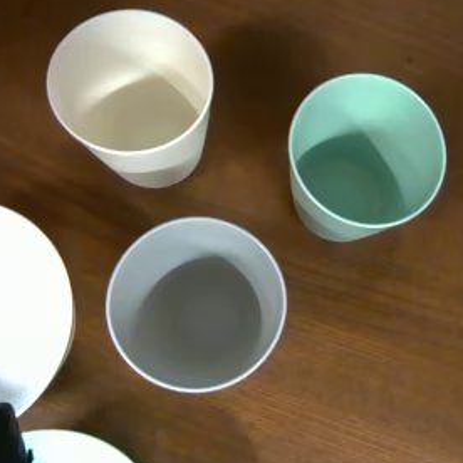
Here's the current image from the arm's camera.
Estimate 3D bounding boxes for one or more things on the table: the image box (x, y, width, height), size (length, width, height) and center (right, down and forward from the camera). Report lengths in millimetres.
- gray cup: [106, 218, 181, 175], [79, 77, 79], [-14, 42, 288] mm
- green cup: [289, 74, 157, 168], [81, 75, 83], [69, -29, 301] mm

